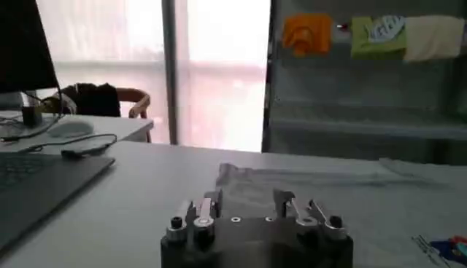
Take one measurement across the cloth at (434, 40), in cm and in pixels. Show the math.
Real span: about 15.2 cm
Edges: (434, 15), (434, 58)
Apparent span = 58 - 15 = 43 px
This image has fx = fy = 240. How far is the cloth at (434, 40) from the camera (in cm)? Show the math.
Depth = focal length * real span / apparent span = 240 * 15.2 / 43 = 84.8 cm
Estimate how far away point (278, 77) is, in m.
1.354
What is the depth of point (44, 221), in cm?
30.9
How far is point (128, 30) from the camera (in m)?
1.675
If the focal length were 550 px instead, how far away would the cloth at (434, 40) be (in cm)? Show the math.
Depth = focal length * real span / apparent span = 550 * 15.2 / 43 = 194.4 cm
